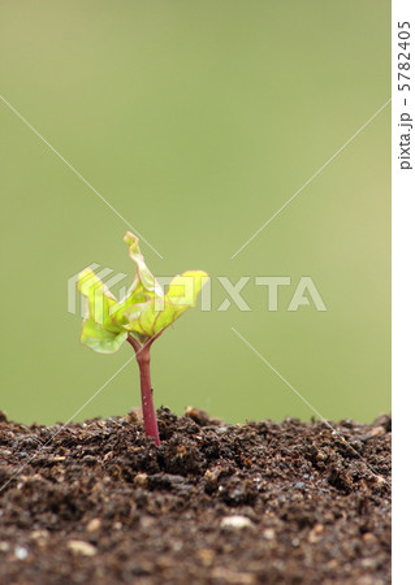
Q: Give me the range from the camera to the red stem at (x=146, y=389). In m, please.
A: 0.317 m
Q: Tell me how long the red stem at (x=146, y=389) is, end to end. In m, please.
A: 0.031 m
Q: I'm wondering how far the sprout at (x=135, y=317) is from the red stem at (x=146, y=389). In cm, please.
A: 2.2 cm
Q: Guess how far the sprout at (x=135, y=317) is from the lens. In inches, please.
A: 12.2 in
